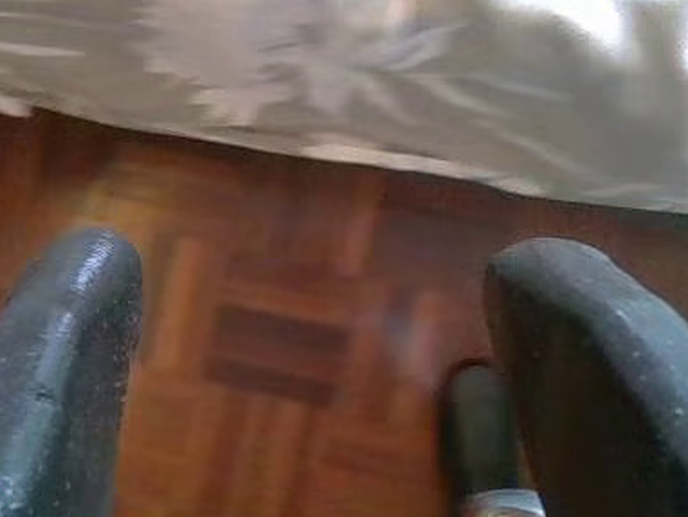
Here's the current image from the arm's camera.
distance the spot at (404,402) and the spot at (9,44)
Measure in centimeters. Estimated: 47.0 cm.
From this vantage point, how far off is the spot at (588,40) (centimeters)? It's about 27.8 cm away.
need distance the spot at (528,123) to the spot at (588,40)
Measure in centimeters. About 6.7 cm, straight-line.
What is the depth value of the spot at (89,254) (centimeters)? The depth is 8.3 cm.
distance camera the spot at (528,123)
Measure in centimeters. 34.2 cm from the camera.
So how far away from us is the spot at (9,44) in this picture (centimeters)? The camera is 36.8 cm from the spot at (9,44).
